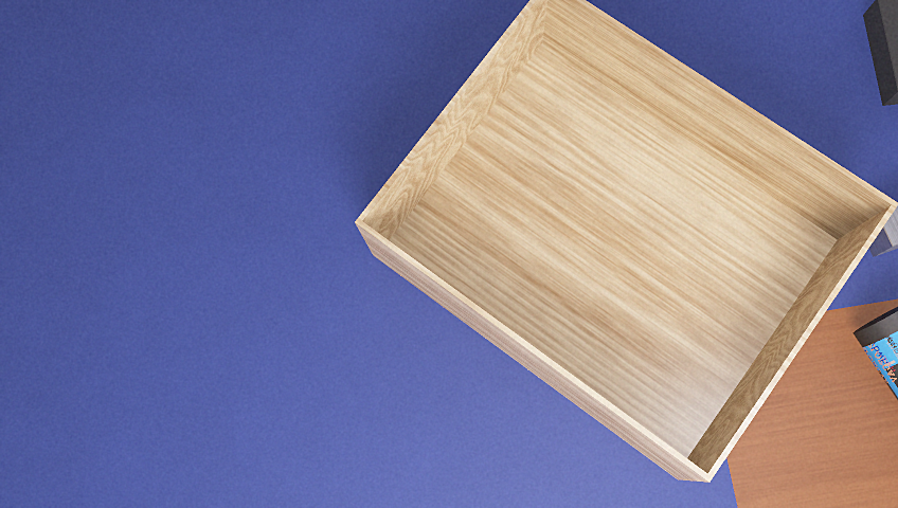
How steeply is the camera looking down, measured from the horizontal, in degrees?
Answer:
Approx. 77°.
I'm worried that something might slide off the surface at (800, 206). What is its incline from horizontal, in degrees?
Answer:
Approx. 89°.
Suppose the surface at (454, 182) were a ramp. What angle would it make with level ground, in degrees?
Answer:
Approx. 0°.
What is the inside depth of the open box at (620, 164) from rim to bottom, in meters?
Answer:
Approx. 0.126 m.
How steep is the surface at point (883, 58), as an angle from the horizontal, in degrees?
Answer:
Approx. 90°.
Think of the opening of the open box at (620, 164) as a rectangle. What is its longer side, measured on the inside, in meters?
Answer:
Approx. 0.353 m.
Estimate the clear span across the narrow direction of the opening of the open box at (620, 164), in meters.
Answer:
Approx. 0.277 m.
